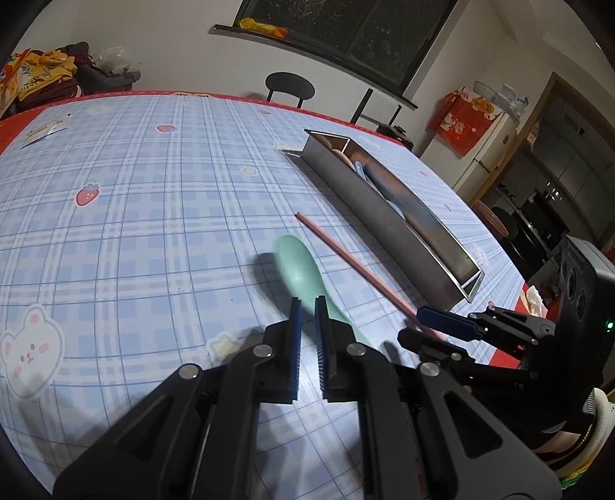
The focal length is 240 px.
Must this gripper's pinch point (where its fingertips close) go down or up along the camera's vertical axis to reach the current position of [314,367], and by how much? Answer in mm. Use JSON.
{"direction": "down", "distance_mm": 39}

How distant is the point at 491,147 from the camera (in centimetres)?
130.7

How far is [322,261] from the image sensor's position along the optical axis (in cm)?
19.7

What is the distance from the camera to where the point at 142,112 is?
0.26 m

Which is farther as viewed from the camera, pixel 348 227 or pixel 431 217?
pixel 431 217

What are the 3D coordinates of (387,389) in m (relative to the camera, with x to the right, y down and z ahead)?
(0.024, 0.042, 0.058)

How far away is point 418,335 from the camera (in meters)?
0.15

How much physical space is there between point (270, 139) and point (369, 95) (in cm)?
141.2

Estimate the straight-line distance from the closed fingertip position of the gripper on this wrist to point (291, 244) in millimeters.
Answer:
52

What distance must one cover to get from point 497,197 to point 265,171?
3671 millimetres

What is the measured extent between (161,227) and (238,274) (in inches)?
2.81

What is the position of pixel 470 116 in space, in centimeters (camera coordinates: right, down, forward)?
(131.1, -104.9, 135.0)

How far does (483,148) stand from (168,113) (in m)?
1.97

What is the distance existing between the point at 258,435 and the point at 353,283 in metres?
0.14

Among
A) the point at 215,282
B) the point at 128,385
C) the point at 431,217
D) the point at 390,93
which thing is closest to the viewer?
the point at 128,385

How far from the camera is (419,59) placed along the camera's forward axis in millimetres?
1290

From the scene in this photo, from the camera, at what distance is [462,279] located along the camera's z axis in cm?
25.6

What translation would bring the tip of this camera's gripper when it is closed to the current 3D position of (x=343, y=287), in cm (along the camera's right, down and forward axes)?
(2.9, -0.3, 5.6)

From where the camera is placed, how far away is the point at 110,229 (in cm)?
13.0

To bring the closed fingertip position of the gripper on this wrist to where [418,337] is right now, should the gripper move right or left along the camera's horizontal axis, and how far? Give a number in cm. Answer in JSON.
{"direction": "right", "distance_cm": 7.9}

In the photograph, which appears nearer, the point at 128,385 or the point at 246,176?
the point at 128,385

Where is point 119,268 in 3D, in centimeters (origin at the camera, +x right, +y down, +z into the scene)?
(-12.2, 1.4, 11.8)

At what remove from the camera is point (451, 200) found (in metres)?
0.54

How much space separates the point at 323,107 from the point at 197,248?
1.46 m

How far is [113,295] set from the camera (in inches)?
4.14

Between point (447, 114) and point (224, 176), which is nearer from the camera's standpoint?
point (224, 176)

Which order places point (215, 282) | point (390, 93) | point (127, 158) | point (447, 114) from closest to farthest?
point (215, 282) → point (127, 158) → point (390, 93) → point (447, 114)
